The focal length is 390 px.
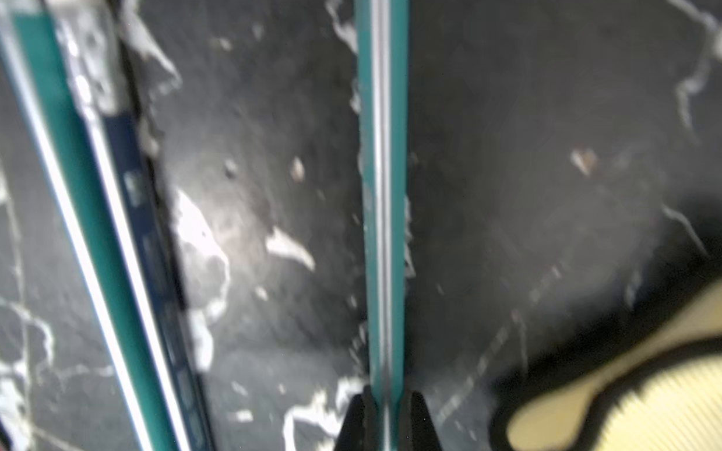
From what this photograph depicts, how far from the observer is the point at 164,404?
0.099 metres

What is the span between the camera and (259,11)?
0.061 meters

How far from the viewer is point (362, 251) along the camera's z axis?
0.083 metres

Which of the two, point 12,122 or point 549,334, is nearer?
point 12,122

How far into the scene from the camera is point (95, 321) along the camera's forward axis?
0.094 metres

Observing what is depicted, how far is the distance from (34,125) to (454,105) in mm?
68

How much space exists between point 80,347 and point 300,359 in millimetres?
50

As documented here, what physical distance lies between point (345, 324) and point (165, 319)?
0.038 metres

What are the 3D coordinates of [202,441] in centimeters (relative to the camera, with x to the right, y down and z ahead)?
(-4.0, 5.2, 11.0)

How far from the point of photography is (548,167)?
0.072m

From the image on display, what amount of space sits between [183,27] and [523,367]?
10.0 cm

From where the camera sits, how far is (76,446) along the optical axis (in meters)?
0.116

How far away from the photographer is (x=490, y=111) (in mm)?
67

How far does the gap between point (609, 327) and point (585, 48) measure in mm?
62

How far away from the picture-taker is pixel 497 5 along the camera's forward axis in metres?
0.059

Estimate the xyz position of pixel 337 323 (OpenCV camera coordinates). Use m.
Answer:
(-0.005, 0.020, 0.093)

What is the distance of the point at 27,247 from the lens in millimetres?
85

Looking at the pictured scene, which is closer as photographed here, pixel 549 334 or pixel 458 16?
pixel 458 16

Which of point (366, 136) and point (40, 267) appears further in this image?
point (40, 267)

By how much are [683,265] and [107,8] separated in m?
0.119

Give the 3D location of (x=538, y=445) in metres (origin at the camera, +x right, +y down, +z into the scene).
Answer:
(0.041, 0.047, 0.091)
